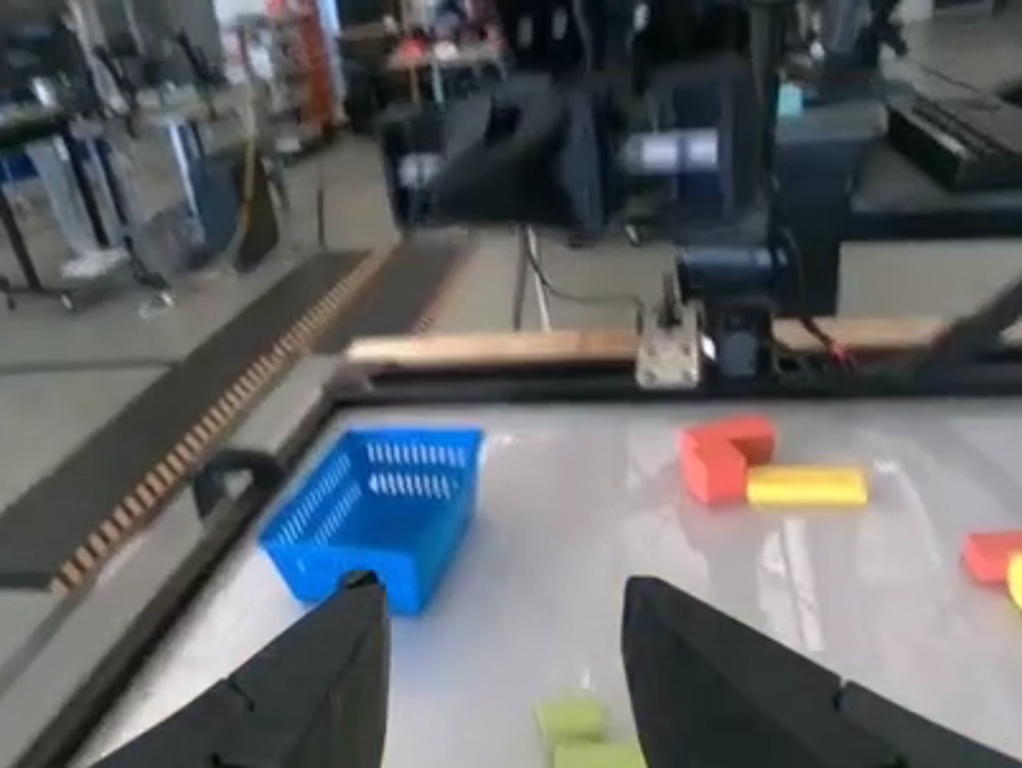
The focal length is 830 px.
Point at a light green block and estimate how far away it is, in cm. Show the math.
Pixel: (570, 715)
Opposite edges: (540, 724), (606, 716)
Span in pixels = √((606 - 540)² + (724 - 716)²) = 66 px
True span ≈ 3.2 cm
Distance = focal length · true span / span in pixels = 830 · 3.2 / 66 = 40.2 cm
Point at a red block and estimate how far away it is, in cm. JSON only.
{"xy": [995, 545], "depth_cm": 46.4}
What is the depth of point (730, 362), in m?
0.666
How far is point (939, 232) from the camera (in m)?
0.880
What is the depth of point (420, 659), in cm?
48.0
